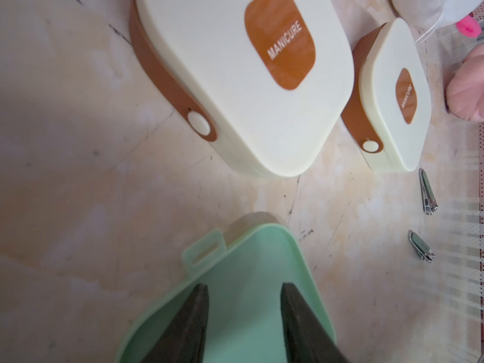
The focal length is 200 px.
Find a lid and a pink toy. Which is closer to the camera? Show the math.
Lid: at (394, 88), depth ≈ 16.4 cm
Pink toy: at (481, 91), depth ≈ 29.1 cm
Comparison: 16.4 < 29.1
Closer to the camera: lid
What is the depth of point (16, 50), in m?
0.067
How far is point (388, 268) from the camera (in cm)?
21.2
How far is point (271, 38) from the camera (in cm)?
9.2
